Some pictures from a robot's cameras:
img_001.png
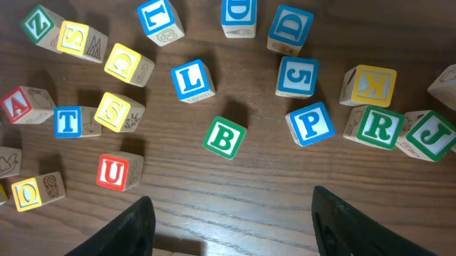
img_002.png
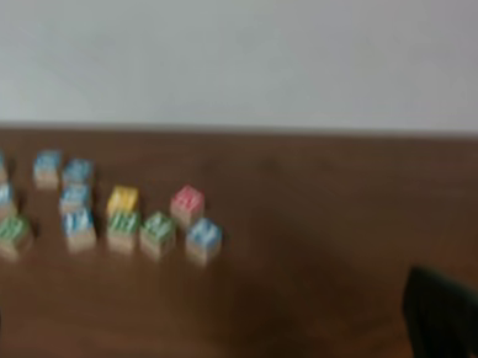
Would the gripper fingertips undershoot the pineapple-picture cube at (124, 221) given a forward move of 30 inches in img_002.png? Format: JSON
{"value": false}
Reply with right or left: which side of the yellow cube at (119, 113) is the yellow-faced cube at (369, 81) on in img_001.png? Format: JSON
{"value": "right"}
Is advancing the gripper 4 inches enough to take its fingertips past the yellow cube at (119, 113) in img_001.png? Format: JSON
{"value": false}
